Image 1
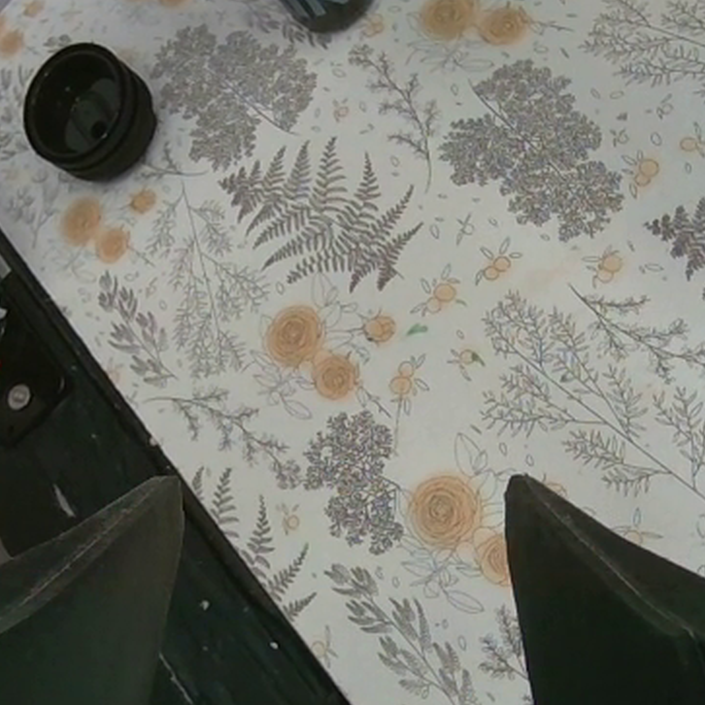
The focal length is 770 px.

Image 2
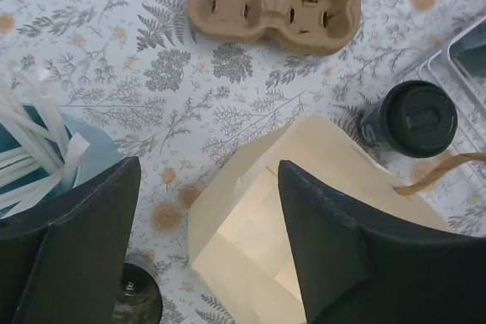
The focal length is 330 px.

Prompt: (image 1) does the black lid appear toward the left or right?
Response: left

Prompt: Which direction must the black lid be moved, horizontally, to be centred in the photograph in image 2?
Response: left

